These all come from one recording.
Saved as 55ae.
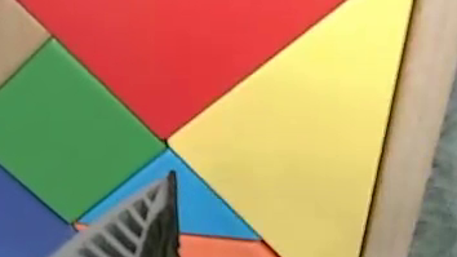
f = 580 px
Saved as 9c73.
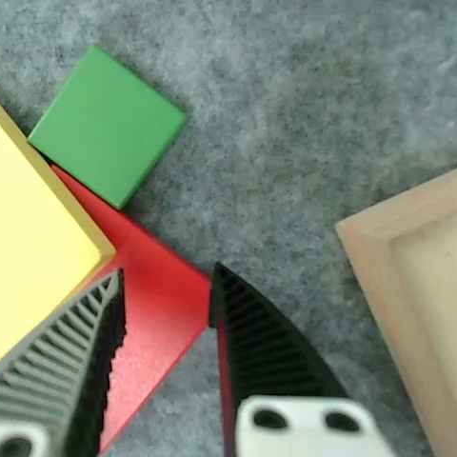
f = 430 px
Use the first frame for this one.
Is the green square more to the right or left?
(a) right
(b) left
b
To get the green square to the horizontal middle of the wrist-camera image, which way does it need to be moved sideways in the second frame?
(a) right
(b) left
a
